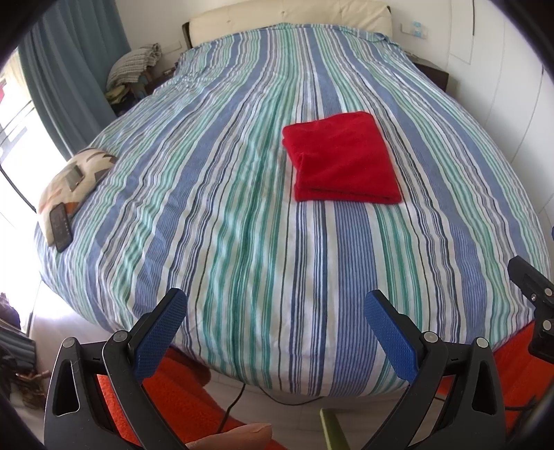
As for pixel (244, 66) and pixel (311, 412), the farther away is pixel (244, 66).
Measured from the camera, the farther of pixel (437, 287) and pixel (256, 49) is pixel (256, 49).
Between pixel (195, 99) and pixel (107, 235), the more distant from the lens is pixel (195, 99).
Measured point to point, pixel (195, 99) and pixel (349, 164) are 73.9 cm apart.
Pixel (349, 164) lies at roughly 33.1 cm from the camera.
